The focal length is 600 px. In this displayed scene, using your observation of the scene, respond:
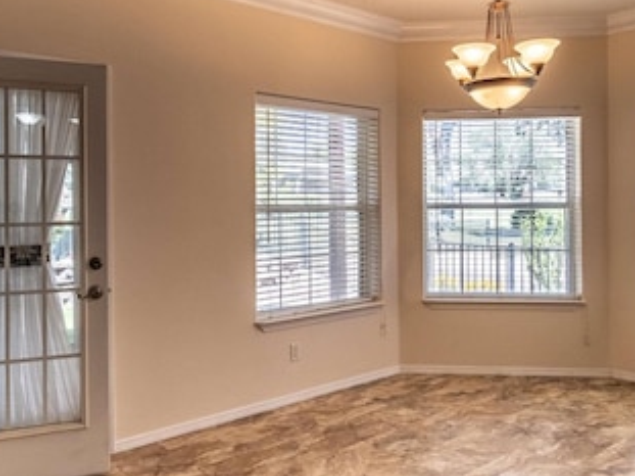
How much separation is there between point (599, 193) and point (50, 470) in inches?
169

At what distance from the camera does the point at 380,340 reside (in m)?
4.88

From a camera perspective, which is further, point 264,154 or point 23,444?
point 264,154

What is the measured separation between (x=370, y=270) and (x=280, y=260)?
3.00 ft

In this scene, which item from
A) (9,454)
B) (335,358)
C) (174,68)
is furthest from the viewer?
(335,358)

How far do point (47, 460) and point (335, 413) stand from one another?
1.85 meters

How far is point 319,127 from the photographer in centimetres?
442

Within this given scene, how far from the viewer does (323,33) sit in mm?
4365

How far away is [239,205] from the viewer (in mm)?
3890

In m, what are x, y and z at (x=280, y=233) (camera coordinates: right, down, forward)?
(-0.27, -0.03, 4.19)

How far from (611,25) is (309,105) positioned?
244 centimetres

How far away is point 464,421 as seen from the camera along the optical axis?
3911 millimetres

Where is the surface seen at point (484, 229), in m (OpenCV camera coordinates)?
(1.32, -0.07, 4.98)

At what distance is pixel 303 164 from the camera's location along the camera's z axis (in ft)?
14.2

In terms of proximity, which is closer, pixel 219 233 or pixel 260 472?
pixel 260 472

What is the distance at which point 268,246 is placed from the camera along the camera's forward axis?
4.12 m

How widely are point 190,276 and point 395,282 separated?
1.93 meters

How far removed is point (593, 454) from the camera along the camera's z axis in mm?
3454

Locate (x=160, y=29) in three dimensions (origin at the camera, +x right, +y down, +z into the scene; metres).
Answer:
(-0.94, -1.23, 3.45)

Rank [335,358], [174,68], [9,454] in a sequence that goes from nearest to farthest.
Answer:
1. [9,454]
2. [174,68]
3. [335,358]

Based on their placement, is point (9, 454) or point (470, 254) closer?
point (9, 454)

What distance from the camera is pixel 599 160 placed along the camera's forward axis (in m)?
4.88

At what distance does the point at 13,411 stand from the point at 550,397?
3.50 meters
